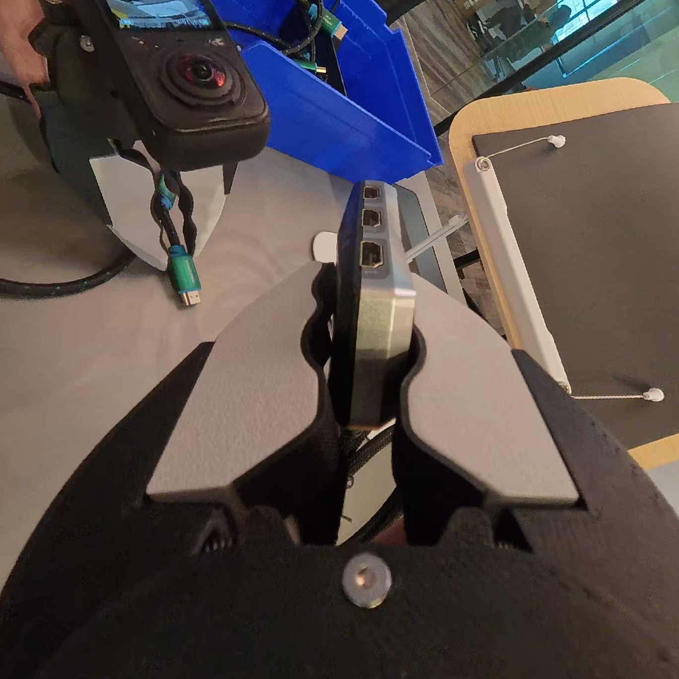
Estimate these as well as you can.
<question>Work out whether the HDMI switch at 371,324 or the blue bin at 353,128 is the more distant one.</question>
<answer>The blue bin.</answer>
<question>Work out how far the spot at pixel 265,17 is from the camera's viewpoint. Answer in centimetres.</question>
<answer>43.7 cm.</answer>
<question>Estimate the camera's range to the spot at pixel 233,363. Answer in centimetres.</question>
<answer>8.9 cm.</answer>
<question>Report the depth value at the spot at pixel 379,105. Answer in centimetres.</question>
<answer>52.4 cm.</answer>
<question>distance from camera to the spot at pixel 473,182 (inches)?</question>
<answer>12.6 in.</answer>
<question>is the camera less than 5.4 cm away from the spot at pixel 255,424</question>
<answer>No.</answer>
